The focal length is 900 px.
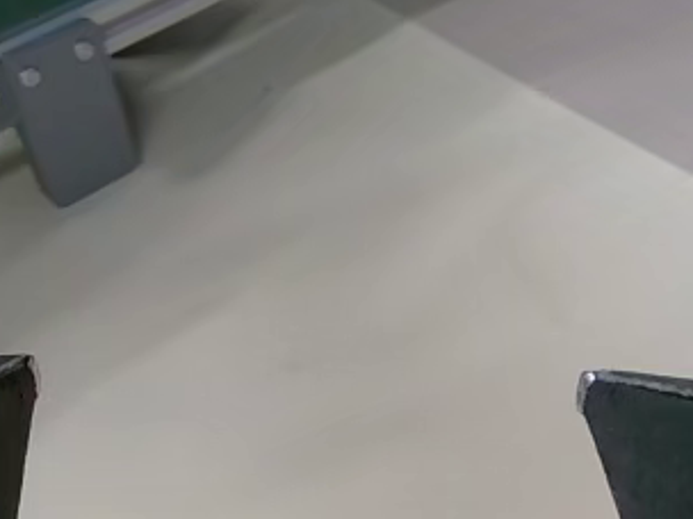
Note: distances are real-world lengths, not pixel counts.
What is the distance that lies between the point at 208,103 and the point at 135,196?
7.0 centimetres

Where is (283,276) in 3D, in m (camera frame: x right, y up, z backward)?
(-0.023, -0.006, -0.334)

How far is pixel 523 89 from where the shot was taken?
1.338 feet

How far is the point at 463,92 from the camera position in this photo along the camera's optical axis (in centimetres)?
41.2

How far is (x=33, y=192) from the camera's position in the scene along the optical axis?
15.47 inches

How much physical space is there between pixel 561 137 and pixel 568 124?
1.0 cm

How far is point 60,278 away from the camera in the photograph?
34.9 cm

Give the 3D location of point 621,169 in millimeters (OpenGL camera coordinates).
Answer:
(102, 33, -357)

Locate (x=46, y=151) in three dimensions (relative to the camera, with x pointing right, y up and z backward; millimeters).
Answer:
(-123, 45, -365)

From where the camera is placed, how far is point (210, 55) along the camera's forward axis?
18.14 inches

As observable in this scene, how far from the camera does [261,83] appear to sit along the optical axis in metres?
0.44

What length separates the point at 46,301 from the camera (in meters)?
0.34

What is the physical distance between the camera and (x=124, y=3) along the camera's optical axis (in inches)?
14.25

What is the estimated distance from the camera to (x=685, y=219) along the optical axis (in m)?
0.33

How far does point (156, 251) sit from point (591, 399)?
0.885ft
